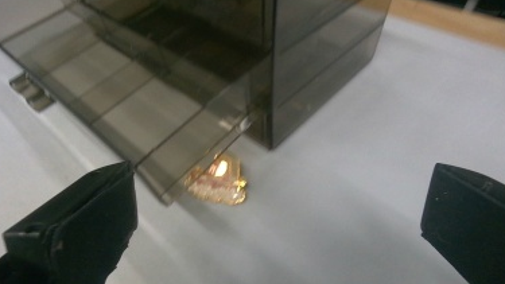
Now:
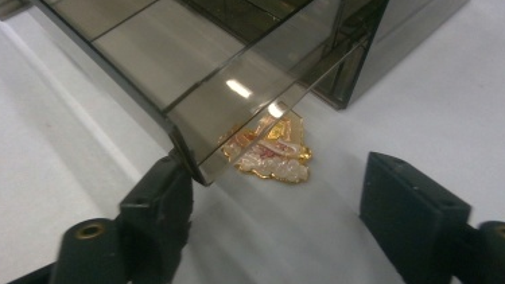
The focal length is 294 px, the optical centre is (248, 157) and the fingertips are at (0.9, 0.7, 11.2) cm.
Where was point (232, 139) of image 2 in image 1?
[189, 173]
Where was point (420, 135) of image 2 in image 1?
[326, 163]
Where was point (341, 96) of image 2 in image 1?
[268, 141]
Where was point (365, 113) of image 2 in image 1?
[288, 151]
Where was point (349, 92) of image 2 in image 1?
[271, 138]
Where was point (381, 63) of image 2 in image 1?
[302, 112]
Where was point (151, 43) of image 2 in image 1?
[141, 114]
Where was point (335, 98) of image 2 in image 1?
[265, 143]
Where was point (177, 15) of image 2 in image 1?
[159, 91]
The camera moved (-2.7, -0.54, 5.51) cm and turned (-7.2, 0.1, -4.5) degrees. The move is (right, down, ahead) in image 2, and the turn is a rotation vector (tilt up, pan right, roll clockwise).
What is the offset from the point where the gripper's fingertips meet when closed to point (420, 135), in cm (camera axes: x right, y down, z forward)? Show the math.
In image 1: (326, 163)
Lens distortion: small
With the camera's turn undone = (326, 163) rotated by (7.2, -0.1, 4.5) degrees = (327, 132)
Disparity in x = 327 - 420 = -93 px
Pixels from centre = 327 - 248 = 79 px
Depth = (focal length * move right - pixels from centre * move ahead) / disparity = (294 * (-2.7) - 79 * 5.51) / (-93) = (-793.8 - 435.29) / (-93) = -1229.09 / (-93) = 13.2 cm
Right of the camera = (x - centre x) * depth / focal length = (420 - 248) * 13.2 / 294 = 7.7 cm
Down from the camera = (y - centre y) * depth / focal length = (135 - 157) * 13.2 / 294 = -1.0 cm
From the fingertips = (right, down, depth) - fingertips = (7.7, -1.0, 13.2) - (0.9, 0.7, 11.2) = (6.8, -1.7, 2.0) cm
Between the fingers? no
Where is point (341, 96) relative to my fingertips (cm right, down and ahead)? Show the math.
In image 1: (268, 141)
Lens distortion: small
With the camera's turn undone = (268, 141) rotated by (7.2, -0.1, 4.5) degrees = (270, 105)
Disparity in x = 270 - 341 = -71 px
Pixels from centre = 270 - 248 = 22 px
Depth = (focal length * move right - pixels from centre * move ahead) / disparity = (294 * (-2.7) - 22 * 5.51) / (-71) = (-793.8 - 121.22) / (-71) = -915.02 / (-71) = 12.9 cm
Right of the camera = (x - centre x) * depth / focal length = (341 - 248) * 12.9 / 294 = 4.1 cm
Down from the camera = (y - centre y) * depth / focal length = (96 - 157) * 12.9 / 294 = -2.7 cm
From the fingertips = (right, down, depth) - fingertips = (4.1, -2.7, 12.9) - (0.9, 0.7, 11.2) = (3.2, -3.4, 1.7) cm
Between the fingers? no
